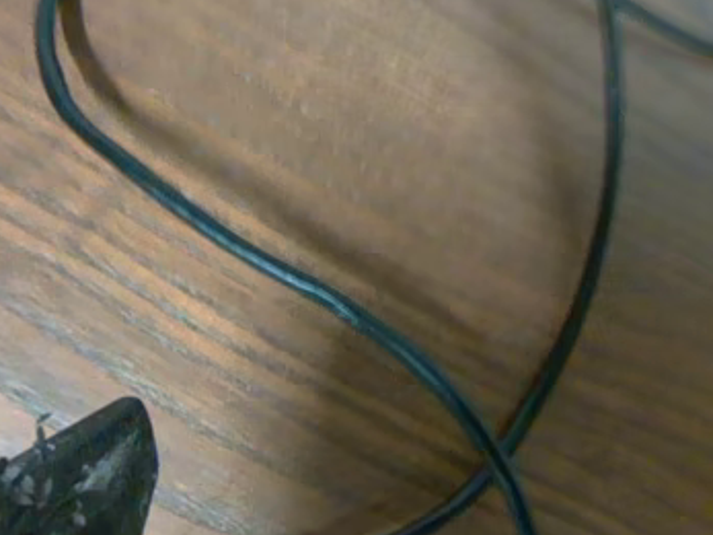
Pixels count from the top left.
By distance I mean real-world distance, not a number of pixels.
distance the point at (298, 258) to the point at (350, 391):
3.5 cm
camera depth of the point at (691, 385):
17.1 cm
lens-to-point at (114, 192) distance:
16.8 cm
